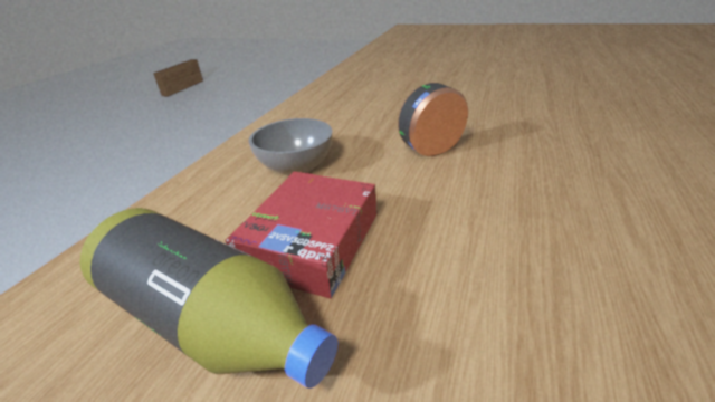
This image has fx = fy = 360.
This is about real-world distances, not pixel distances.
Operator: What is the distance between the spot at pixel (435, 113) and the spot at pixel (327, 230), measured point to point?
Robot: About 214 millimetres.
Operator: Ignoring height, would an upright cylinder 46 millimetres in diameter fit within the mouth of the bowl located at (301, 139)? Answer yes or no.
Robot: Yes.
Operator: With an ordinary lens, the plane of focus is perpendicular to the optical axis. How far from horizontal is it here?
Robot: About 55 degrees.
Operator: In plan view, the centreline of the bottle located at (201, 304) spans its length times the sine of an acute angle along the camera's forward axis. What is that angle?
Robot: About 32 degrees.
